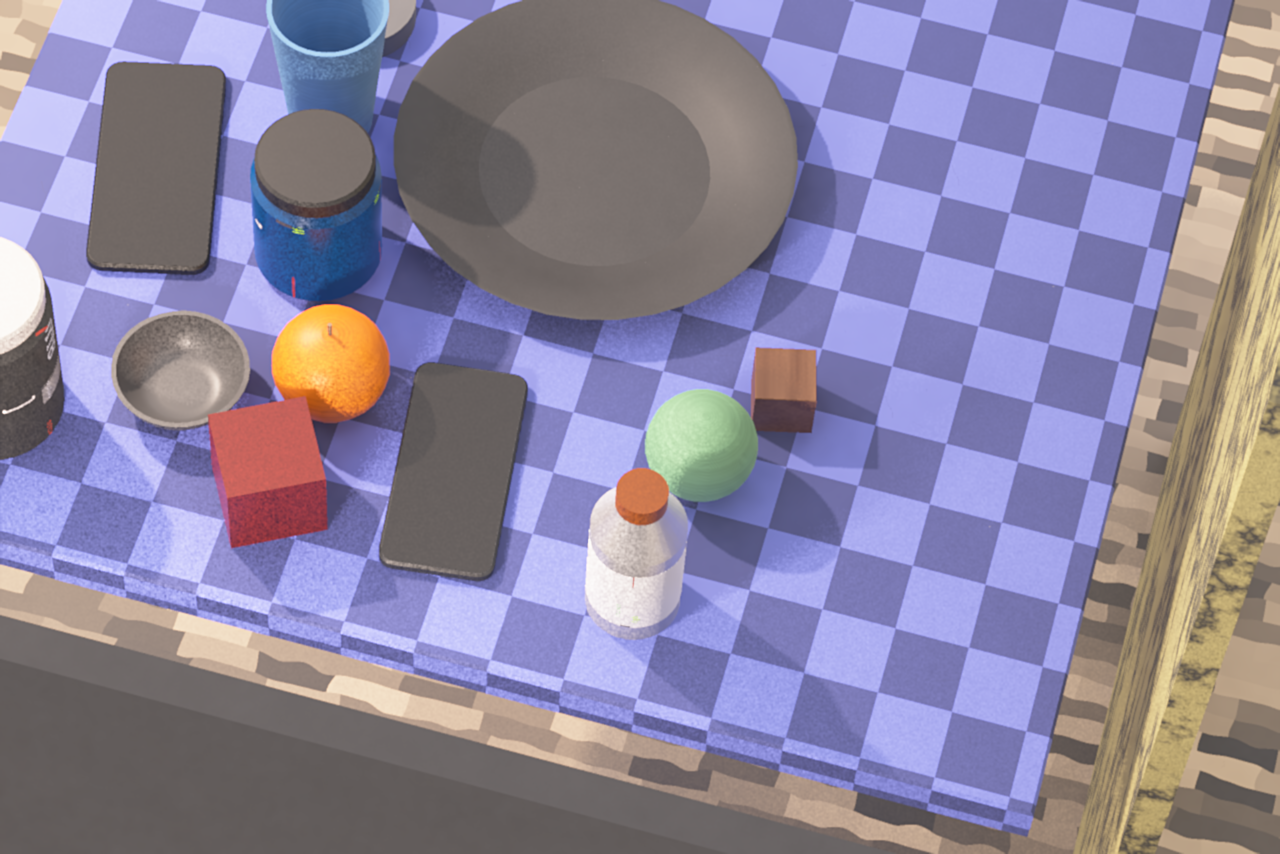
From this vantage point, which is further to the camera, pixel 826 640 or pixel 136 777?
pixel 826 640

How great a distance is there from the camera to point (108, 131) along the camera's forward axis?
253.6 centimetres

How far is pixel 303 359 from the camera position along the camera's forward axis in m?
2.393

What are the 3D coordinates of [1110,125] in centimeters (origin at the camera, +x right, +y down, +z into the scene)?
(29.9, -19.1, 258.5)

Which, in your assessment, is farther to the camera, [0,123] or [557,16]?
[0,123]

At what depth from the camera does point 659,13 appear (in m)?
2.587

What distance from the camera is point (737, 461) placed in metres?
2.381

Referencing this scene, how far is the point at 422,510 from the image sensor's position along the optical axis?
2402 mm

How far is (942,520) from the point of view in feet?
7.956

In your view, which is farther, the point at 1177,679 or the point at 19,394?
the point at 19,394

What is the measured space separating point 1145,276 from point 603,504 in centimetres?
42.1

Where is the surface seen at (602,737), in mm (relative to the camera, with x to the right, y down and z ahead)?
(-30, 245, 3218)

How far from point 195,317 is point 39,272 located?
0.441 ft

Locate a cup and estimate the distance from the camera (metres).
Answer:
[329, 53], 2.445 metres

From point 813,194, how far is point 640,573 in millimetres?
348

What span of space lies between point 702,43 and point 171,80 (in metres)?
0.336

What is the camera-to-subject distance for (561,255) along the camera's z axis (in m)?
2.508

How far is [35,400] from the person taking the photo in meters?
2.377

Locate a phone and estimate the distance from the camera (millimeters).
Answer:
[453, 472], 2417 millimeters
